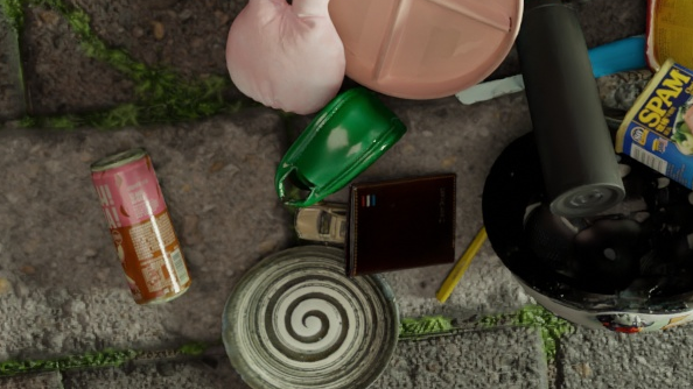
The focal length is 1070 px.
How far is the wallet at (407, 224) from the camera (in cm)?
106.8
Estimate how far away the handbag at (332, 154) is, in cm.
102.1
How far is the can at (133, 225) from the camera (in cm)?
104.6
